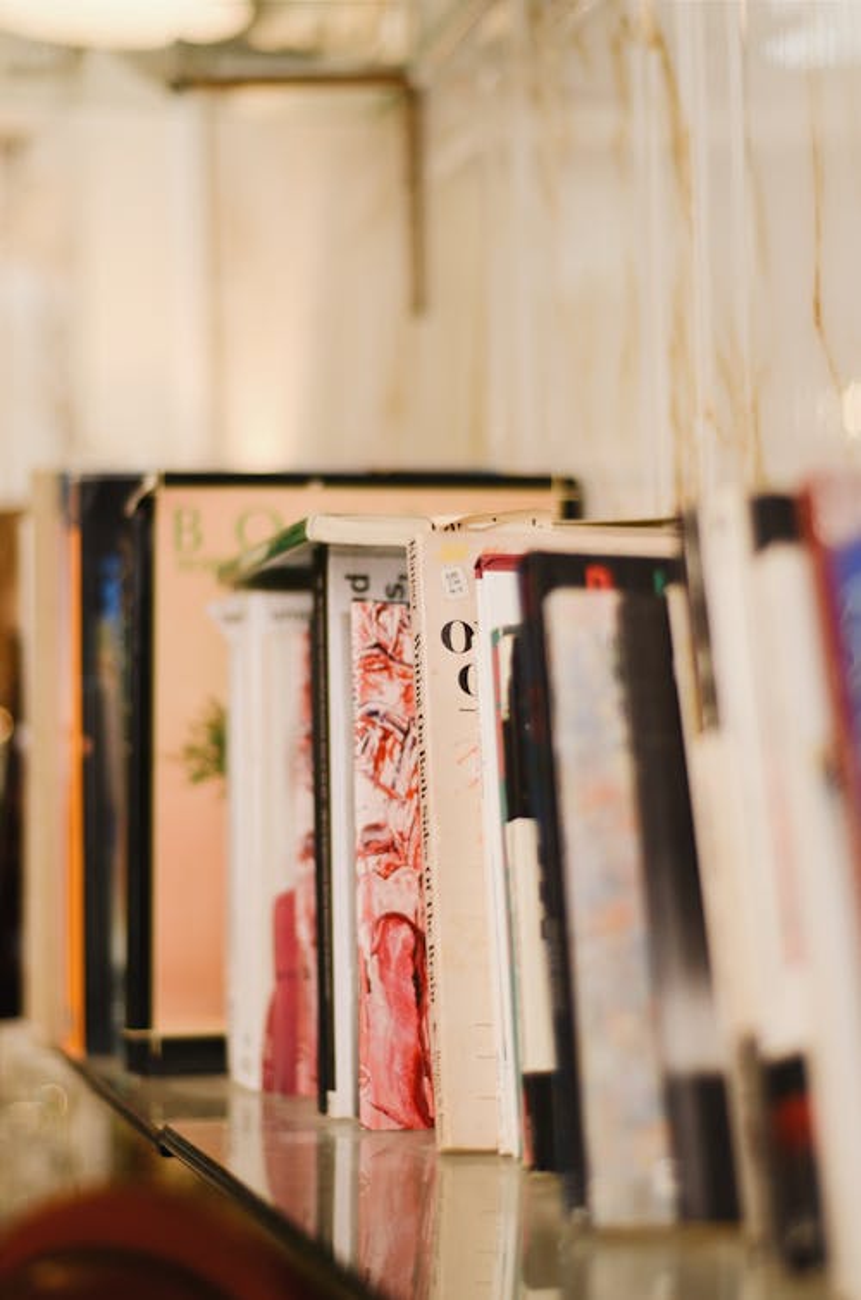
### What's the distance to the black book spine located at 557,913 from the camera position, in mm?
The camera is 1041 mm from the black book spine located at 557,913.

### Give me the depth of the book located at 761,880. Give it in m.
Depth: 0.96 m.

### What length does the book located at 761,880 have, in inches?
10 in, roughly.

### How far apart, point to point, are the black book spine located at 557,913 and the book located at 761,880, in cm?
The distance is about 11 cm.

